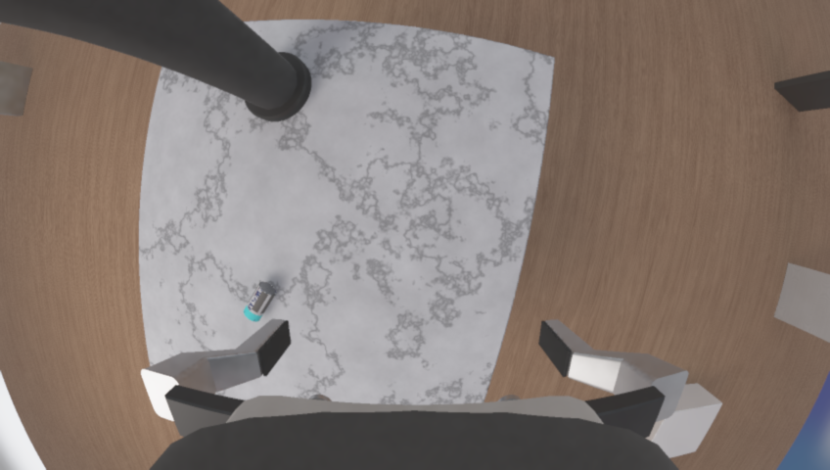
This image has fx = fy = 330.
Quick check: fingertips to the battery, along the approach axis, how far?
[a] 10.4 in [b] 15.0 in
a
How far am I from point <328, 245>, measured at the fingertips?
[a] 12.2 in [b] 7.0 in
a
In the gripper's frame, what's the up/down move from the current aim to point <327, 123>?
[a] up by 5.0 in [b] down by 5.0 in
a
